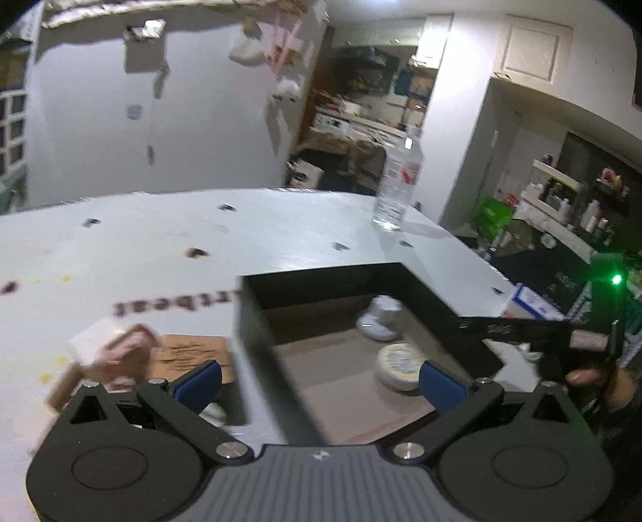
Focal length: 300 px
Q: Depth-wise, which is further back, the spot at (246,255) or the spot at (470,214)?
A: spot at (470,214)
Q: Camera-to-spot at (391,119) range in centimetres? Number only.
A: 252
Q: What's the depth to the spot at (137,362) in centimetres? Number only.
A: 20
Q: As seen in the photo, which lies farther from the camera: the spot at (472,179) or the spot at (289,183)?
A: spot at (472,179)
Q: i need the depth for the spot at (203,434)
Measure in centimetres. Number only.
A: 7
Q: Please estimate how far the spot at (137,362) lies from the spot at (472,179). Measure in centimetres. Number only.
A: 199
